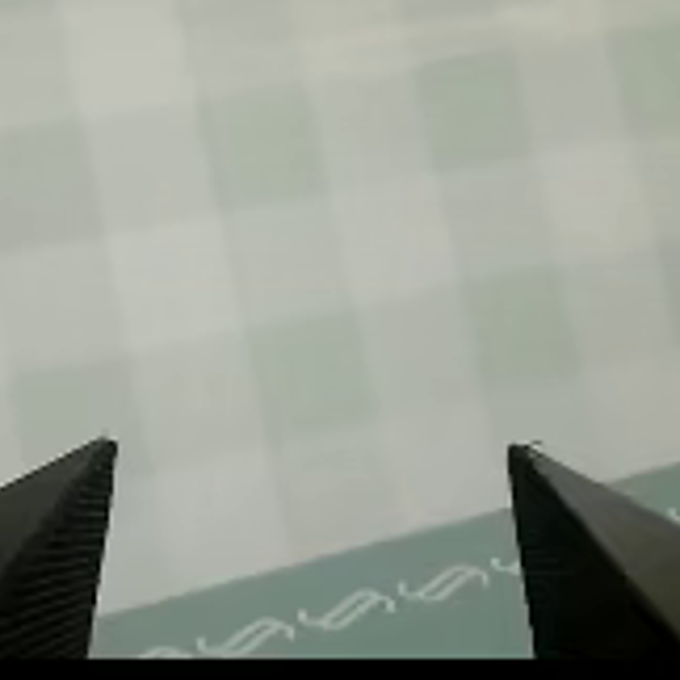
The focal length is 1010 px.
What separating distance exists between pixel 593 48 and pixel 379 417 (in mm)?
160

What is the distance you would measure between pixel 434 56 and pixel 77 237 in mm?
142

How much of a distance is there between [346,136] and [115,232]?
0.09 metres

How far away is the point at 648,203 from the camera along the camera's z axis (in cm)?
37.6

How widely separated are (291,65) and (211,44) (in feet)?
0.09

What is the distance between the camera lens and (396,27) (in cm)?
35.9

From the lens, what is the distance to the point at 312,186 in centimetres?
34.9

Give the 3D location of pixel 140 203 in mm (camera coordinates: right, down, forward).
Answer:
(-67, -46, 337)

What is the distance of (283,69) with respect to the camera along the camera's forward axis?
0.35 m

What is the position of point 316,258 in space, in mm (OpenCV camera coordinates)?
(-8, -28, 348)

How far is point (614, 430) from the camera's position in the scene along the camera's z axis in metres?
0.37

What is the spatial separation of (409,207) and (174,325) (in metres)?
0.09

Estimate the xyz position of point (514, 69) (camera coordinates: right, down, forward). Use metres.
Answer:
(0.064, -0.099, 0.368)

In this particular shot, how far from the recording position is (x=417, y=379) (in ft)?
1.16

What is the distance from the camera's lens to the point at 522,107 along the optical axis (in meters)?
0.37

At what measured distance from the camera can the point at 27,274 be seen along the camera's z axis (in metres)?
0.33

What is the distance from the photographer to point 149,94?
1.113 feet

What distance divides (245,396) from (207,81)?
109mm
